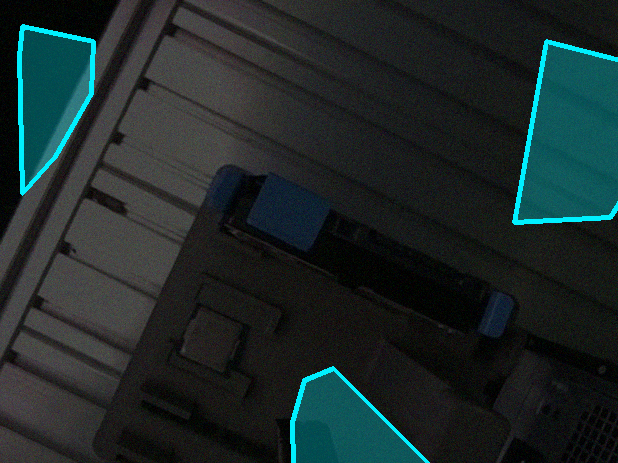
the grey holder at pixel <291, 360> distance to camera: 0.35 m.
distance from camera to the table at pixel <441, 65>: 0.37 m.
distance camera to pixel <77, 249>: 0.35 m.
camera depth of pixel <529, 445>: 0.33 m.
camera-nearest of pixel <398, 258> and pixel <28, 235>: Pixel <398, 258>.
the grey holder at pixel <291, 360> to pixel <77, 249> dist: 0.16 m.
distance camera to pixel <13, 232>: 0.34 m.
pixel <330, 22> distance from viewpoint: 0.36 m.
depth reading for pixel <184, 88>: 0.35 m.
